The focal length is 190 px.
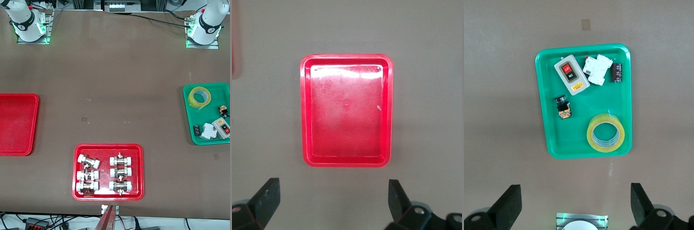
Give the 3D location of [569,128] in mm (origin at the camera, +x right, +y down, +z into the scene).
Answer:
(-28, 43, 593)

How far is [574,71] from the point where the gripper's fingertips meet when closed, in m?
0.379

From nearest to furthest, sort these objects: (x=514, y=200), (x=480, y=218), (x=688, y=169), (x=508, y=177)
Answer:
(x=480, y=218), (x=514, y=200), (x=688, y=169), (x=508, y=177)

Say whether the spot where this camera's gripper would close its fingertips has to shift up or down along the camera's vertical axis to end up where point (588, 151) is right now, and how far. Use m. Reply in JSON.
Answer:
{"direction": "down", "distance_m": 0.053}

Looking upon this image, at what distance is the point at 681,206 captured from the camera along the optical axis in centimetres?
63.8

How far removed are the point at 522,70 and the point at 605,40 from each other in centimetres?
25.6

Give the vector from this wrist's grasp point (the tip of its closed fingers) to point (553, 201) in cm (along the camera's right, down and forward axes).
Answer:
(-9.1, 25.2, 50.9)

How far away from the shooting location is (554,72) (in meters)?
0.549

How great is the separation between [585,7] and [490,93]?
1.228ft

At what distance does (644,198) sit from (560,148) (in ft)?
1.643

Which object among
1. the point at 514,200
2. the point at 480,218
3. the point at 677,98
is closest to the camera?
the point at 480,218

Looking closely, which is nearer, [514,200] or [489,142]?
[514,200]

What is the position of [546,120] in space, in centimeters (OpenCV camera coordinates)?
(-9.6, 1.7, 56.2)

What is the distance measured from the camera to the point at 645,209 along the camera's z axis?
0.111 metres

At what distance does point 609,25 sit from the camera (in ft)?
1.658

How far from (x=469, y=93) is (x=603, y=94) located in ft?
1.353

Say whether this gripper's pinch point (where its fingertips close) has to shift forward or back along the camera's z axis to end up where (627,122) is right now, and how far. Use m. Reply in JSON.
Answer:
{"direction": "forward", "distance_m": 0.386}

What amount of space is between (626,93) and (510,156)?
435 mm

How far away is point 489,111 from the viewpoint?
23.62 inches

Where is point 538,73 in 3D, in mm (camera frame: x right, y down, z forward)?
(-113, -117, 530)

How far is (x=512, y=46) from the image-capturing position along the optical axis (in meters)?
0.542

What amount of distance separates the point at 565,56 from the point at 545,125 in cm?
21.0

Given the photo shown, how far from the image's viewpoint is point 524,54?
54.4cm

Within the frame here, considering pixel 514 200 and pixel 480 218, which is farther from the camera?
pixel 514 200

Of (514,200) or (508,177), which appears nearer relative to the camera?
(514,200)

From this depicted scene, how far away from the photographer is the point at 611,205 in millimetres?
658

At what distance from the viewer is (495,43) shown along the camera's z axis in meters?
0.544
